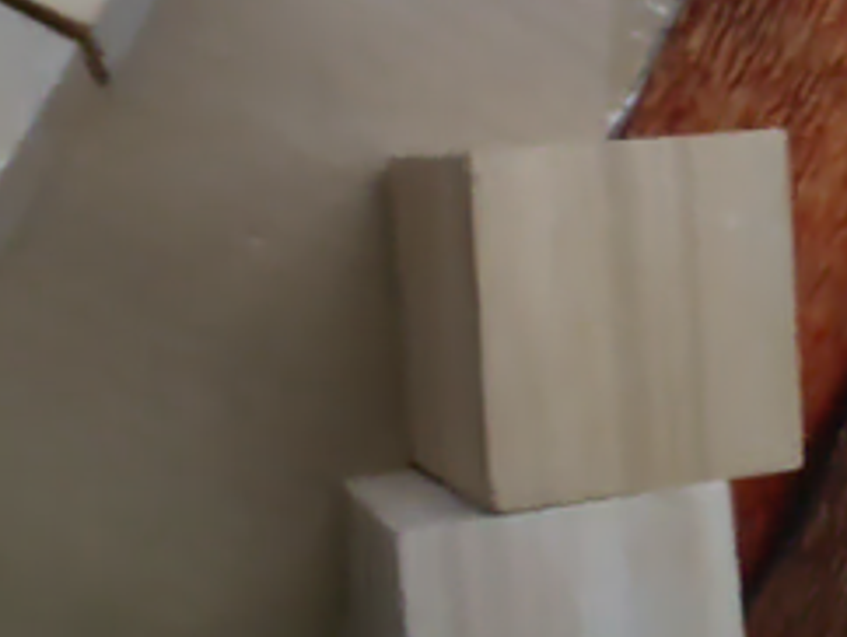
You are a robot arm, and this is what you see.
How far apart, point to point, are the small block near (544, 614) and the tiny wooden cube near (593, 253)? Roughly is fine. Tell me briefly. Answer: Roughly 6 cm.
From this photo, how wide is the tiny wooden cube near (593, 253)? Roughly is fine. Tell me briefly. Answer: Roughly 7 cm.
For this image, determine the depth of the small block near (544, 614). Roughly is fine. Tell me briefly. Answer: Close to 26 cm.
